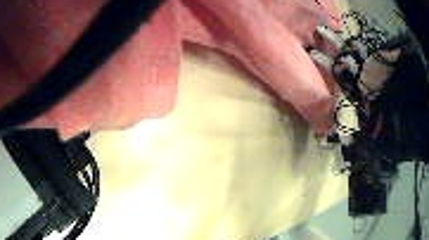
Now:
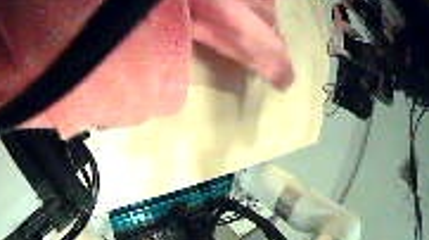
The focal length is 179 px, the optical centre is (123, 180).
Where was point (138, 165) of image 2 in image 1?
[179, 234]
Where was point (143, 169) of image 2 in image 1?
[184, 239]
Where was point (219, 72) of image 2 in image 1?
[289, 125]
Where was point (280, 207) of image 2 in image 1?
out of view
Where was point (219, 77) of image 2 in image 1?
[288, 131]
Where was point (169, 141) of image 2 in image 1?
[222, 208]
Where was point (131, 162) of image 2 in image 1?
[171, 232]
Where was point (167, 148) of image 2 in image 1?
[217, 216]
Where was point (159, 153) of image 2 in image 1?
[207, 221]
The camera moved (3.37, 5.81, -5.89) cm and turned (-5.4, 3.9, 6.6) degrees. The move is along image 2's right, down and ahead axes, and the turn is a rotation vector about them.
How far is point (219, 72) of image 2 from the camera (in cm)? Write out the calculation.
Same point in image 1: (289, 125)
Lens distortion: too large to triangulate
Depth ≈ 21.7 cm
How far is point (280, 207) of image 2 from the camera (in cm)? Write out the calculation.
Same point in image 1: out of view, so can't triangulate
Depth ≈ 29.6 cm
